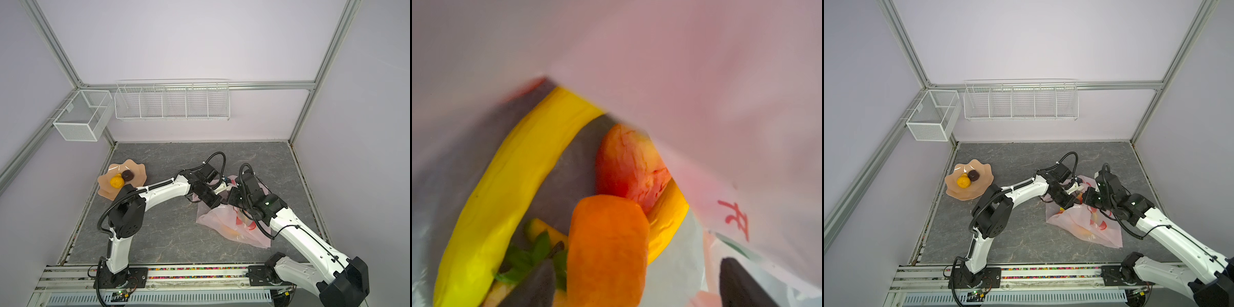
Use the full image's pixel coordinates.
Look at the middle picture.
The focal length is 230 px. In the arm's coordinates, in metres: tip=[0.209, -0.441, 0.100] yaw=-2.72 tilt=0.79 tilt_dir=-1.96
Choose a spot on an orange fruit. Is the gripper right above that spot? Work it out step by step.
Orange fruit: pixel (608, 260)
Where the gripper would land: (608, 258)
Offset right in the image ~ 0.000 m
Offset up in the image ~ -0.001 m
Image right, in the arm's axes = (cos(yaw), sin(yaw)) = (cos(-2.72), sin(-2.72)) = (-0.912, -0.409)
Image up, in the arm's axes = (-sin(yaw), cos(yaw)) = (0.409, -0.912)
Move = offset right * image right + offset up * image up = 0.000 * (-0.912, -0.409) + (-0.001) * (0.409, -0.912) = (0.000, 0.001) m
Target = tip + move = (0.209, -0.441) + (0.000, 0.001) = (0.209, -0.440) m
Length of the move = sqrt(0.000**2 + 0.001**2) = 0.001 m
Lined up (within 0.02 m)? 0.001 < 0.02, so yes
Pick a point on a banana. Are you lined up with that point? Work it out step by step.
Banana: pixel (512, 197)
Where the gripper would land: (608, 258)
Offset right in the image ~ -0.036 m
Offset up in the image ~ 0.026 m
Image right, in the arm's axes = (cos(yaw), sin(yaw)) = (cos(-2.72), sin(-2.72)) = (-0.912, -0.409)
Image up, in the arm's axes = (-sin(yaw), cos(yaw)) = (0.409, -0.912)
Move = offset right * image right + offset up * image up = -0.036 * (-0.912, -0.409) + 0.026 * (0.409, -0.912) = (0.043, -0.009) m
Target = tip + move = (0.209, -0.441) + (0.043, -0.009) = (0.252, -0.450) m
Length of the move = sqrt(0.043**2 + (-0.009)**2) = 0.044 m
Lined up (within 0.02 m)? 0.044 >= 0.02, so no
